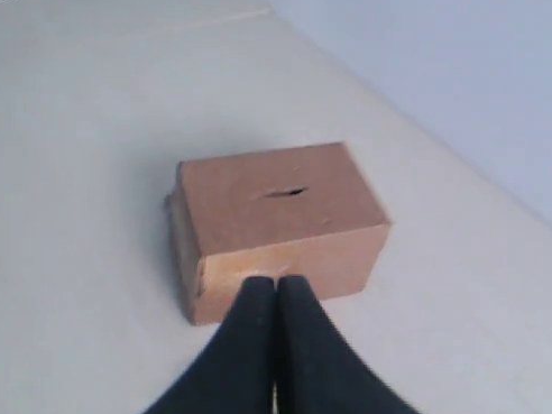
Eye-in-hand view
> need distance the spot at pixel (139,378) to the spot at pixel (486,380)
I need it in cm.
33.6 centimeters
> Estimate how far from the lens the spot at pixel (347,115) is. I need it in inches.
33.8 inches
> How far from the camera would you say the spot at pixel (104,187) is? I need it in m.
0.687 meters
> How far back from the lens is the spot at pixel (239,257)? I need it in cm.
51.2 centimeters
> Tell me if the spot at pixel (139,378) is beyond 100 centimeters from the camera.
no
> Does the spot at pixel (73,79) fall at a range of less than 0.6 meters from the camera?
no
